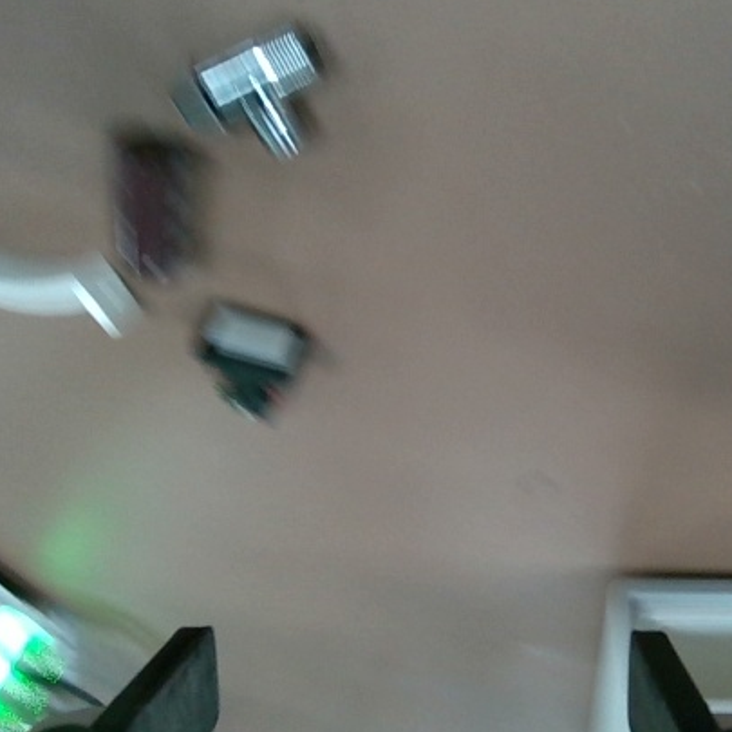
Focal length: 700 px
Q: How far is the metal fitting from where the picture was taken in mm?
A: 268 mm.
Q: How wide is the dark block where the fingers would close on it in mm?
A: 39 mm.
Q: Nearer to camera: the dark block, or the small black switch?
A: The dark block.
Q: Actual length of the dark block, please. In mm, please.
A: 65 mm.
